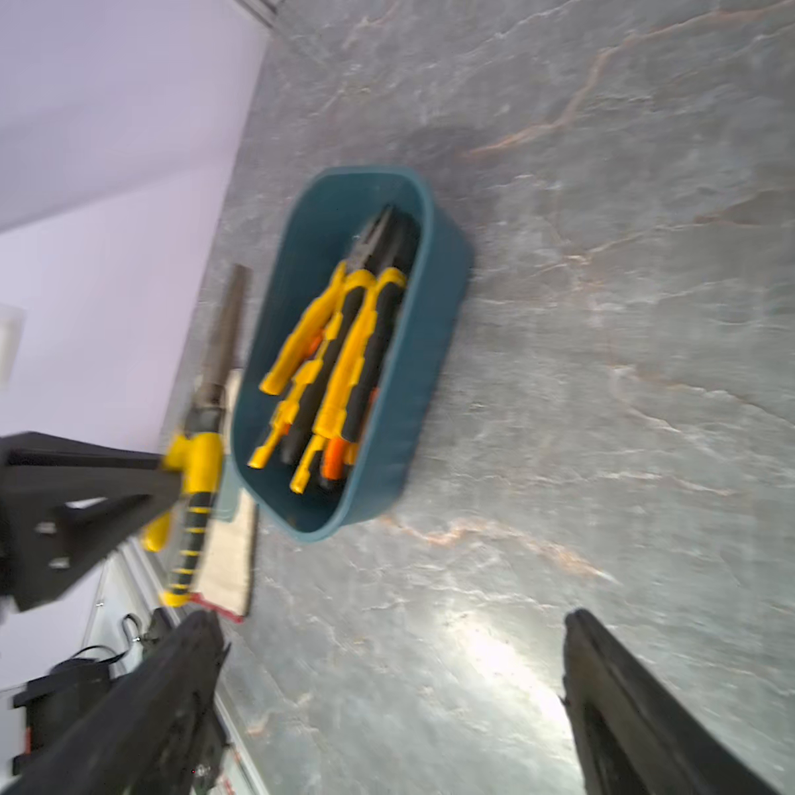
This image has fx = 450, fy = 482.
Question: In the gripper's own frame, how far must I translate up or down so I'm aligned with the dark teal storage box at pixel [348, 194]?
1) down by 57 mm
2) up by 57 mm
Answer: 2

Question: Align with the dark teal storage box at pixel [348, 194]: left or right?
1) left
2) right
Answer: 1

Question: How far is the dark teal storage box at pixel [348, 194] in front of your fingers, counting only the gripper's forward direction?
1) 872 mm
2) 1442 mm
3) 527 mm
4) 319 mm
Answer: 4

